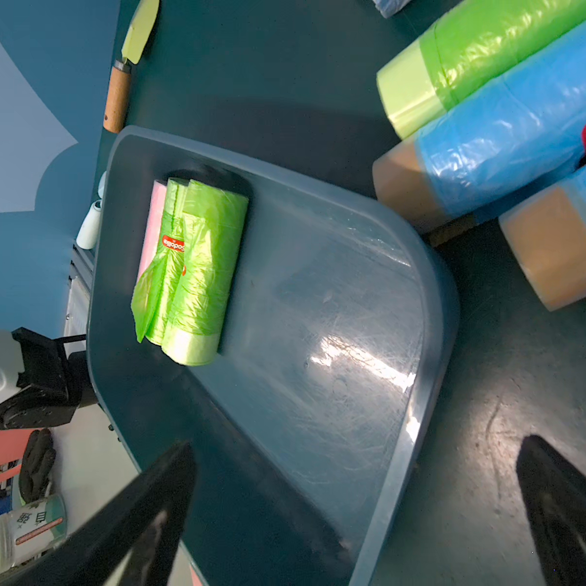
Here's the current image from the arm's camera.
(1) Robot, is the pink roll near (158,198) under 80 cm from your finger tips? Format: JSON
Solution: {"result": true}
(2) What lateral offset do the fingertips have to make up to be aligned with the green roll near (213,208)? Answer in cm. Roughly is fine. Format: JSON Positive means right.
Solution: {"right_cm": -11}
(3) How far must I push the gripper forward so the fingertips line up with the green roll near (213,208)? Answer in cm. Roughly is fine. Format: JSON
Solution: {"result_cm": 20}
